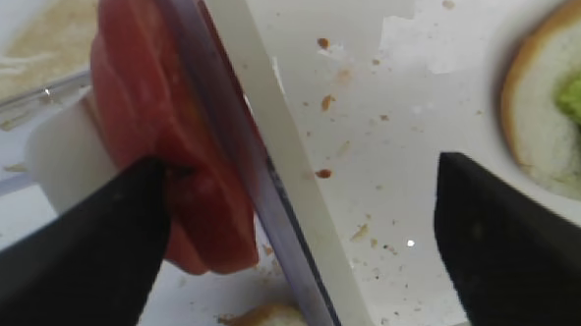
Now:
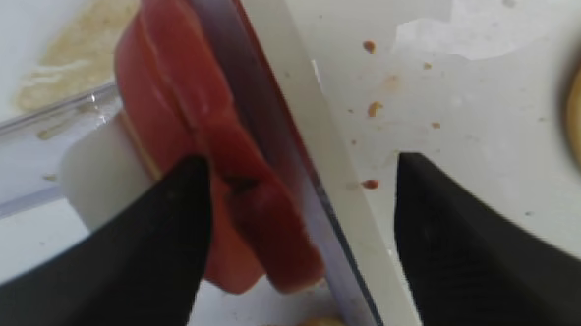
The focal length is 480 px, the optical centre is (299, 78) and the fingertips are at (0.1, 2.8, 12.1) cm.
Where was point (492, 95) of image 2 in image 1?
[434, 90]
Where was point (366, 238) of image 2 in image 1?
[319, 226]
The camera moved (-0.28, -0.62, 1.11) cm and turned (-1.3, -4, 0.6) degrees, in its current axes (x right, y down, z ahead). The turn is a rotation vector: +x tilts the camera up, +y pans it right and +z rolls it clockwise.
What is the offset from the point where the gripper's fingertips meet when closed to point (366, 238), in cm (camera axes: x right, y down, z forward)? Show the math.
In image 1: (319, 226)
Lens distortion: small
With the camera's turn undone = (319, 226) rotated by (1.3, 4, -0.6) degrees = (354, 215)
Disparity in y = 215 − 238 = -23 px
Pixels from centre = 215 − 78 = 137 px
Depth = (focal length × move down − pixels from centre × move ahead) / disparity = (480 × (-0.62) − 137 × 1.11) / (-23) = (-297.6 − 152.07) / (-23) = -449.67 / (-23) = 19.6 cm
Right of the camera = (x − centre x) × depth / focal length = (366 − 299) × 19.6 / 480 = 2.7 cm
Down from the camera = (y − centre y) × depth / focal length = (238 − 78) × 19.6 / 480 = 6.5 cm
From the fingertips = (right, down, depth) − fingertips = (2.7, 6.5, 19.6) − (0.1, 2.8, 12.1) = (2.6, 3.7, 7.5) cm
Would the fingertips close on that exact spot? no
